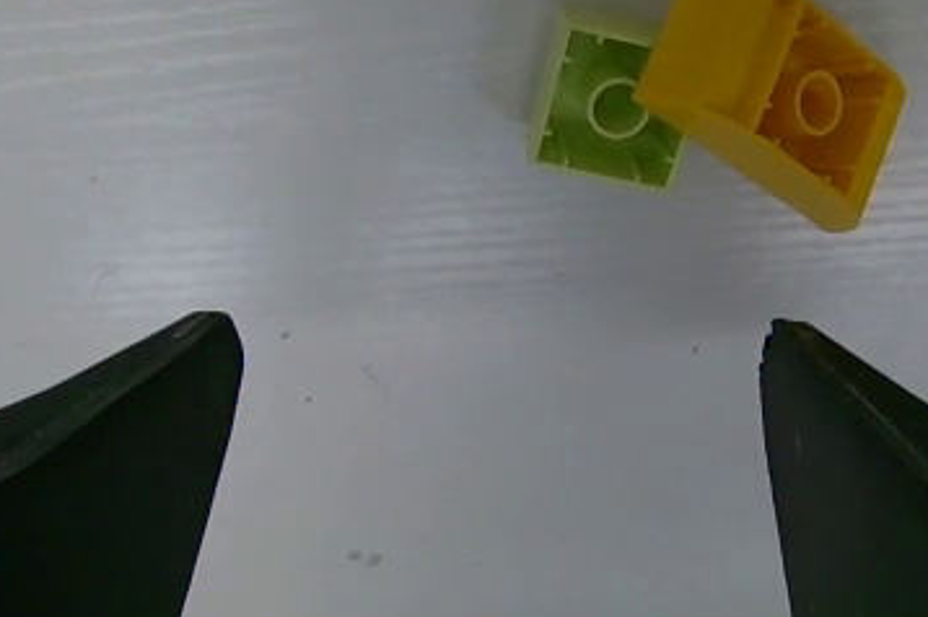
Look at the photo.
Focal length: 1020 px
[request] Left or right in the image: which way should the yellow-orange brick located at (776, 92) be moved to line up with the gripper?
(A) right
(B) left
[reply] (B) left
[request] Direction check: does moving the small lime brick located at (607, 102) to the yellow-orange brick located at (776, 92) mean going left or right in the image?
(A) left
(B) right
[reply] (B) right
